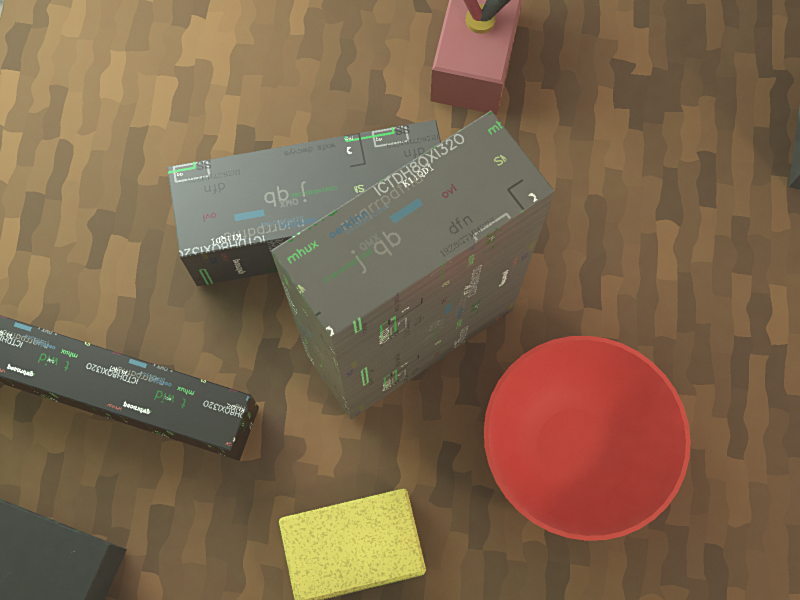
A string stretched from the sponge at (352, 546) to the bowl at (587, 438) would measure 7.2 inches.
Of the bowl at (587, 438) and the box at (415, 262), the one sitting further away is the bowl.
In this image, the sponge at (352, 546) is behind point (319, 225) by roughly 5.8 inches.
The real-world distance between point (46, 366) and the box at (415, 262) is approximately 12.2 inches.
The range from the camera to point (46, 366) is 29.0 inches.
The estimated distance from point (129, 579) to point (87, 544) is 2.1 inches.
